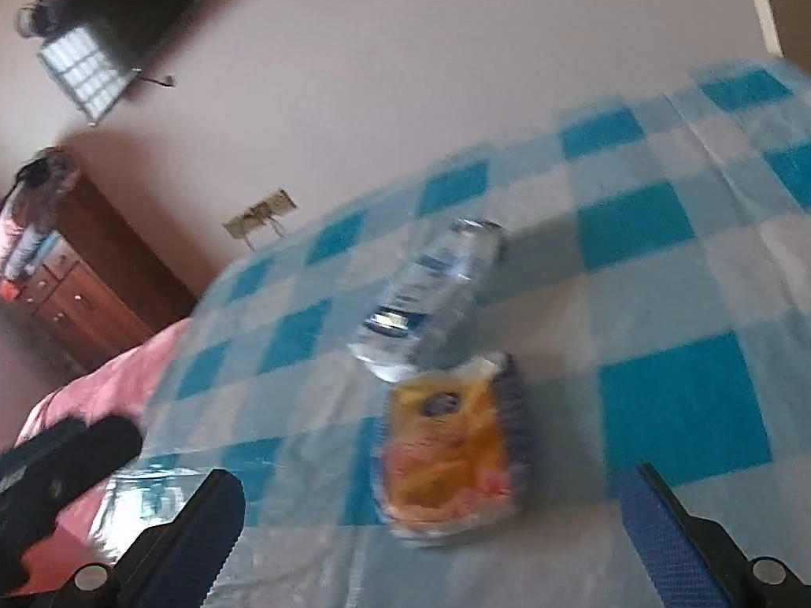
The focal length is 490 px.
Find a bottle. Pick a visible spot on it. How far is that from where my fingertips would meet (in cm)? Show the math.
Where the fingertips would meet: at (442, 473), depth ≈ 12.9 cm
Bottle: at (431, 296), depth ≈ 23.3 cm
Ahead = object depth − fingertip depth = 23.3 − 12.9 = 10.4 cm
Right of the fingertips ≈ -0.4 cm
Down from the fingertips ≈ -5.7 cm
Distance = √(ahead² + right² + down²) = √(10.4² + (-0.4)² + (-5.7)²) = 11.9 cm
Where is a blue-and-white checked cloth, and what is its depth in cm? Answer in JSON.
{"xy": [732, 292], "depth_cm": 17.0}
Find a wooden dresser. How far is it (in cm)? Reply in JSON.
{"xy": [102, 292], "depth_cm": 173.3}
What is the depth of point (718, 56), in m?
1.005
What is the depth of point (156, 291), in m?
1.934
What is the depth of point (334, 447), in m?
0.233
